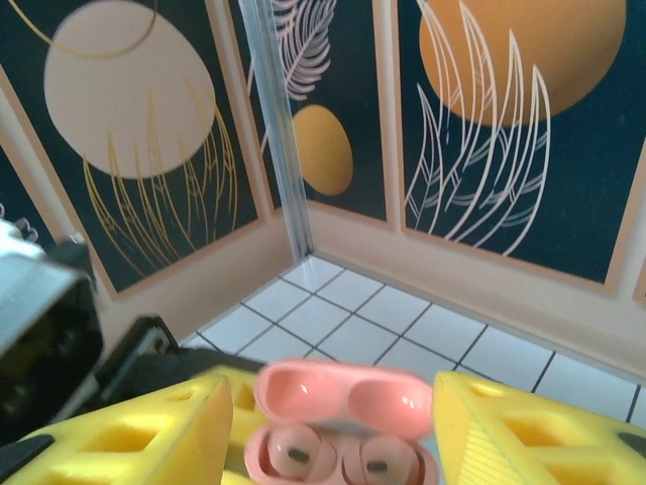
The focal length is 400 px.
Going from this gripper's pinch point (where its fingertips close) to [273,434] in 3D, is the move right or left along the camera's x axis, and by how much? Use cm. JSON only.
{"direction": "left", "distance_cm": 1.8}

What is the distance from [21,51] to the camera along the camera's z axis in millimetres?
502

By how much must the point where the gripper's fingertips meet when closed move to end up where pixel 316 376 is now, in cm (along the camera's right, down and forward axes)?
(-0.4, 0.8, 3.7)

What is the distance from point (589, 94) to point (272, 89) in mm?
527

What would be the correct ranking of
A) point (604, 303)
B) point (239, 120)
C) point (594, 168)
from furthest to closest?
1. point (239, 120)
2. point (604, 303)
3. point (594, 168)

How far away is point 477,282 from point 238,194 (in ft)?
1.558

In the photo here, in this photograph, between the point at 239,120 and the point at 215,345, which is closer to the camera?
the point at 215,345

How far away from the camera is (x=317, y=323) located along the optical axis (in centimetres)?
69.9

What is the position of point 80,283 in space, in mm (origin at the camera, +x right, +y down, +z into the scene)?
(-69, 10, 113)

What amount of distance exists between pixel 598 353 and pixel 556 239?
17.7 centimetres

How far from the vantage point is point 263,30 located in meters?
0.712

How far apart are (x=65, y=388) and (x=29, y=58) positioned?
571 millimetres

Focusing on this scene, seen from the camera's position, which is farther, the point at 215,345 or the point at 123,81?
the point at 215,345

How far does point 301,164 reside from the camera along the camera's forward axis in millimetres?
841

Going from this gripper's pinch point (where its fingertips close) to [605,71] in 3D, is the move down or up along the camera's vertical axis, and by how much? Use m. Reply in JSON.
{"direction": "up", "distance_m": 0.220}

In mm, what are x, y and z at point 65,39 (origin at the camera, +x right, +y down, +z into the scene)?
(-346, -278, 530)

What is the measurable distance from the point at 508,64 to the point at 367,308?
1.415ft

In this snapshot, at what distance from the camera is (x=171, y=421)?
0.224 feet

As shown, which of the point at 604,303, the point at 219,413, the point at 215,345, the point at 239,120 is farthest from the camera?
the point at 239,120

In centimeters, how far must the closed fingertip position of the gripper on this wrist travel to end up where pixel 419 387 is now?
4.2

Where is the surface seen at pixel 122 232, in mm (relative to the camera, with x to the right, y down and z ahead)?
(-329, -23, 653)

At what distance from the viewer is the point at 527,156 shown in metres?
0.513

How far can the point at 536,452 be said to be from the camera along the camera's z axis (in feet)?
0.192

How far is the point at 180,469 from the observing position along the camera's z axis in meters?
0.064

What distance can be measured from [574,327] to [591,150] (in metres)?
0.262

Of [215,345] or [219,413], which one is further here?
[215,345]

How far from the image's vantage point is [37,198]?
55.5 cm
